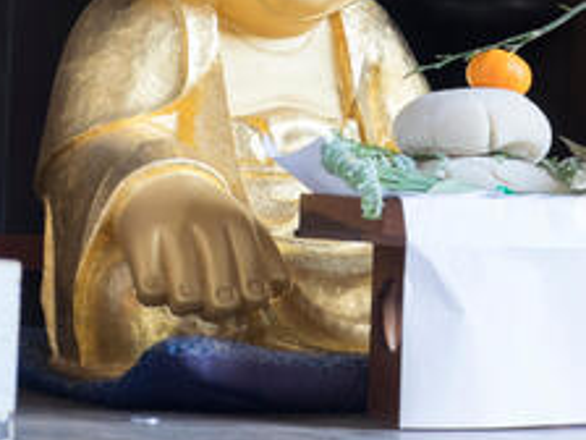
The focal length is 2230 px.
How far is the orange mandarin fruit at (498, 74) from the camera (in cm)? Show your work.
Edge pixels: (465, 66), (532, 76)
True size ≈ 6.6 cm
Apparent size = √((532 − 465)² + (76 − 66)²) = 68 px
Depth = focal length × true size ÷ apparent size = 2230 × 6.6 ÷ 68 = 216.4 cm
